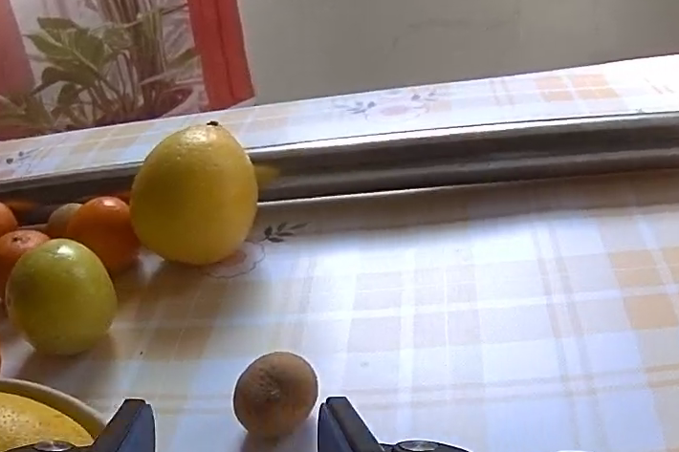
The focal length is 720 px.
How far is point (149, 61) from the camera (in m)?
1.141
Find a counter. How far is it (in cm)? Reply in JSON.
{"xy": [602, 344], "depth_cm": 22.4}
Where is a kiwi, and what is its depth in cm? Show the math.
Pixel: (274, 394)
Endpoints: (244, 427), (308, 363)
Size in the image = sqrt((308 - 244)^2 + (427 - 363)^2) = 91 px
Real size ≈ 3.0 cm
Depth = focal length * real size / size in the image = 720 * 3.0 / 91 = 23.7 cm
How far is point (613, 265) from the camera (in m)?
0.255
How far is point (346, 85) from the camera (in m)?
1.432
